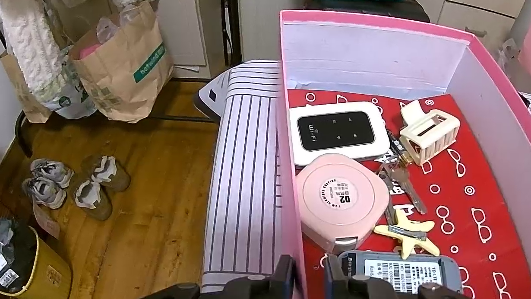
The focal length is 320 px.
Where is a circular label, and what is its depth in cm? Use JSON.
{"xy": [337, 193], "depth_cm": 25.1}
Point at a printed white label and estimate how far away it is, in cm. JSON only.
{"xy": [407, 275], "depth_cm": 22.8}
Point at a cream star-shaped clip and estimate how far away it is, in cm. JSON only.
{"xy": [409, 232], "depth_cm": 24.6}
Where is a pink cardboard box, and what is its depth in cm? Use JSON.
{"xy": [354, 52], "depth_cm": 30.3}
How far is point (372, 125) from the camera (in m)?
0.302
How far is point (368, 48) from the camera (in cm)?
29.9
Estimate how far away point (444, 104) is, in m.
0.334
